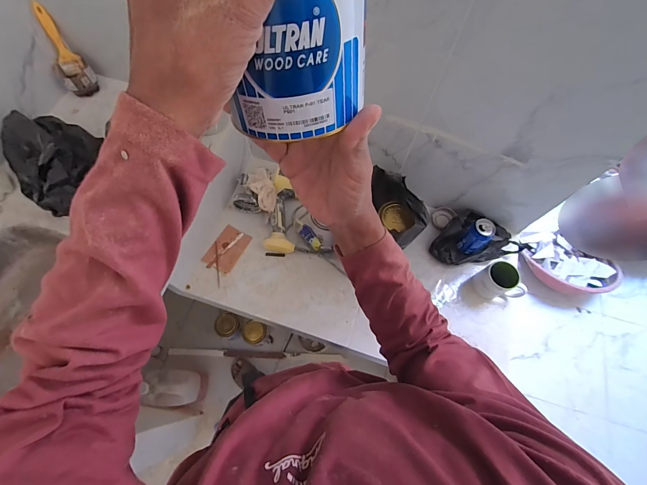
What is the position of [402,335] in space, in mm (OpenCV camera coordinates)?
(99, 117, 393)

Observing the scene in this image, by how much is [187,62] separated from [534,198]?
0.977 m

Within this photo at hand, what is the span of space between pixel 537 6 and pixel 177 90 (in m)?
0.713

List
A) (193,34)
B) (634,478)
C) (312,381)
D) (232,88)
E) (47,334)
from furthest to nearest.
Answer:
(634,478) > (312,381) > (47,334) > (232,88) > (193,34)

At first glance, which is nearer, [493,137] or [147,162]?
[147,162]

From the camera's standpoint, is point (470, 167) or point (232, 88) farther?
point (470, 167)

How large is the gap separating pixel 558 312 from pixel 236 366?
158.6 cm

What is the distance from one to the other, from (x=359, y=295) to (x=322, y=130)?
0.232m

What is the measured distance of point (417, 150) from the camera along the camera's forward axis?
0.813 metres

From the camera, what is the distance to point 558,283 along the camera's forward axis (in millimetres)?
1573

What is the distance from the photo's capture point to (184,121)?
162 millimetres

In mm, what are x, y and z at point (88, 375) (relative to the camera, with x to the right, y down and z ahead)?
(-163, 92, 211)

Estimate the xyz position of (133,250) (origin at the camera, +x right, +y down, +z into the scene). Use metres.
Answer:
(-0.120, 0.005, 0.192)

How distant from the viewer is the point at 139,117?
0.155 m

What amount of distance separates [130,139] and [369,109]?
6.14 inches

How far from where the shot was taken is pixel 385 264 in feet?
1.153

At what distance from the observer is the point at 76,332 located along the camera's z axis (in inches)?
7.65

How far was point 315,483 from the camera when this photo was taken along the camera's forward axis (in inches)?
8.75

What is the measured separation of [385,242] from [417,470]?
204 millimetres

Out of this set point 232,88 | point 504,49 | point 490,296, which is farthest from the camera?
point 490,296

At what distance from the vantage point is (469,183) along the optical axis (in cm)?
85.9

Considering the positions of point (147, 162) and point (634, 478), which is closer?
point (147, 162)

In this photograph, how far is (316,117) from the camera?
218 mm
